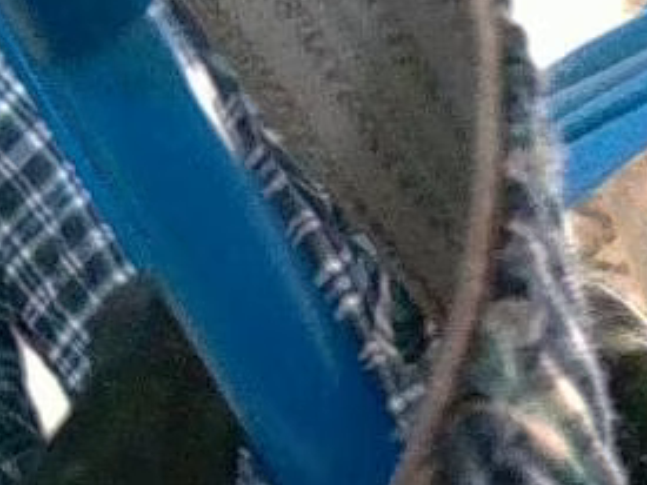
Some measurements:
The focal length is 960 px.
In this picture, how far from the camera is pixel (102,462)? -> 2.5 inches
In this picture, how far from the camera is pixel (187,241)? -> 2.6 inches
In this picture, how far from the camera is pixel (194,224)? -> 2.6 inches
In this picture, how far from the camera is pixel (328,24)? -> 3.1 inches
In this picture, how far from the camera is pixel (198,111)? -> 2.7 inches
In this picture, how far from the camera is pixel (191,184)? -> 2.6 inches
